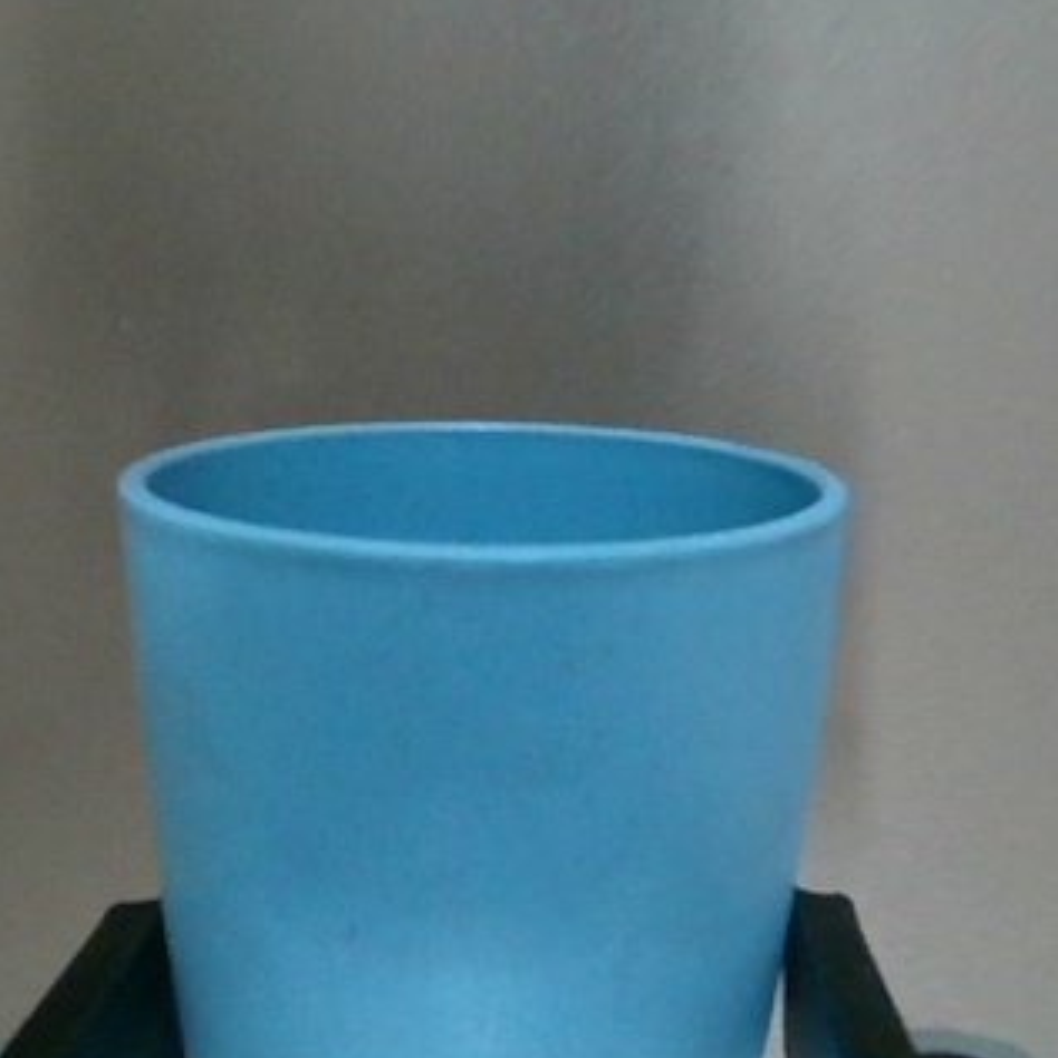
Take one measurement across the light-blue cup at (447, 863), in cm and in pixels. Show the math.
True size ~ 7.1 cm
Edge pixels: (162, 863), (795, 863)
Apparent size = 795 - 162 = 633 px
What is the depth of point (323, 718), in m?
0.124
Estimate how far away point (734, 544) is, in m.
0.130
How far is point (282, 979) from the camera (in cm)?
13.3
